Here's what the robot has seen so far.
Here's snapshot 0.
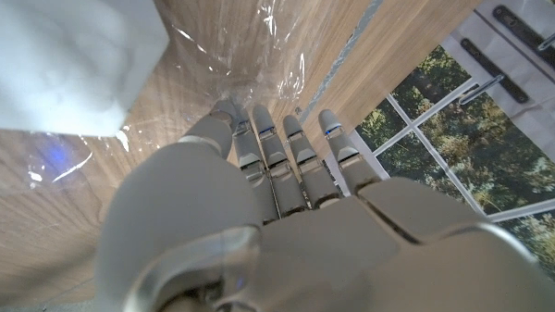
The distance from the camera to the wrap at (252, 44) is 16 centimeters.
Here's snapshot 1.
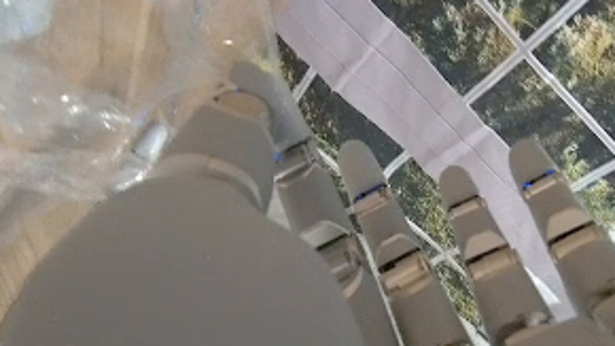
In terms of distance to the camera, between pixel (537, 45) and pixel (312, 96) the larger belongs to pixel (312, 96).
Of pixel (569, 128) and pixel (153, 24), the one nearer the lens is pixel (153, 24).
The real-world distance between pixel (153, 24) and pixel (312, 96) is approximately 45 centimeters.
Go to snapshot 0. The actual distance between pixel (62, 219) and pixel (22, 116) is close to 22 centimeters.
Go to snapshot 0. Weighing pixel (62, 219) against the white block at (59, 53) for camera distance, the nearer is the white block at (59, 53).
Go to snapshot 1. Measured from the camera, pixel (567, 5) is 52 centimeters away.
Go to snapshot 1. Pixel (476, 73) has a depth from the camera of 63 centimeters.
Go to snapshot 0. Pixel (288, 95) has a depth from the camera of 25 centimeters.
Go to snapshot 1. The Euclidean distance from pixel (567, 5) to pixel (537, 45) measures 5 centimeters.
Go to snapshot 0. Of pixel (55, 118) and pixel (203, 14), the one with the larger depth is pixel (203, 14).
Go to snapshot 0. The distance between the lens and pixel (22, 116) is 6 centimeters.
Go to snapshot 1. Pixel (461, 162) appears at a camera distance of 74 centimeters.
